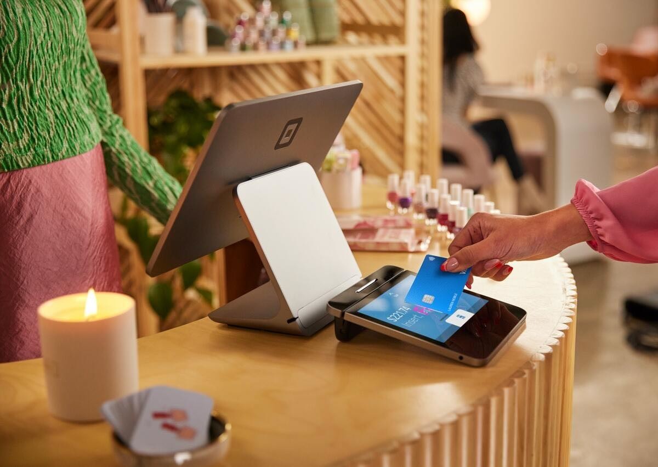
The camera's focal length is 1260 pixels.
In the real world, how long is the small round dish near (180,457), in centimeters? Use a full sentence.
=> Along its longest axis, the small round dish near (180,457) measures 9.6cm.
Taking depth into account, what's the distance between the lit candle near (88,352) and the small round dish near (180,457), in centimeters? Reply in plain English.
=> Straight-line distance, the lit candle near (88,352) to the small round dish near (180,457): 14.5cm.
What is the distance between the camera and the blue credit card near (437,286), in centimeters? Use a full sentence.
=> Measured from the camera, the blue credit card near (437,286) is 133.7cm away.
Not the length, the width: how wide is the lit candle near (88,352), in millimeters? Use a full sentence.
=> The span of the lit candle near (88,352) from edge to edge is 87mm.
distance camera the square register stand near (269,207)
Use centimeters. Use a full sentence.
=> From the lens, the square register stand near (269,207) is about 133.9cm away.
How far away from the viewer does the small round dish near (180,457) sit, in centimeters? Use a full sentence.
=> Measured from the camera, the small round dish near (180,457) is 104.8cm away.
